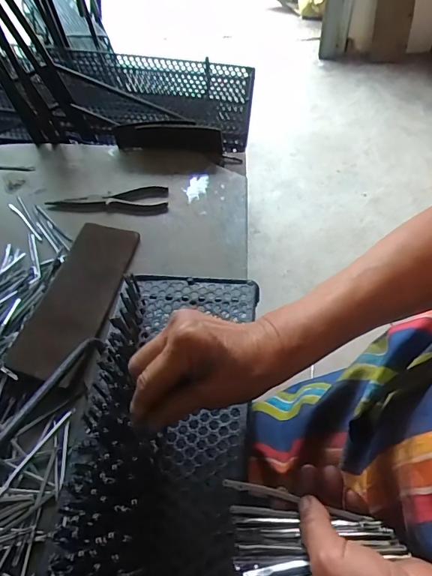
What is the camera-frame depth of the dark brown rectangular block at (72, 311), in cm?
55.2
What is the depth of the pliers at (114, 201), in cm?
67.6
